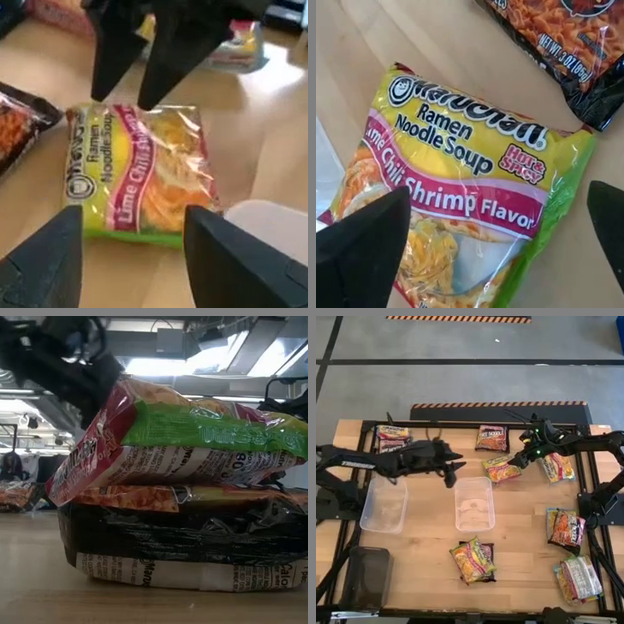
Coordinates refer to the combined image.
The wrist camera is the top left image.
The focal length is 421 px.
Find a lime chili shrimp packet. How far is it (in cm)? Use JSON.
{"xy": [137, 171], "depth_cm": 29.0}
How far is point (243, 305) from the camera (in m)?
0.070
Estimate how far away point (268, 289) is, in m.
0.063
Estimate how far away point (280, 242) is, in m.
0.300
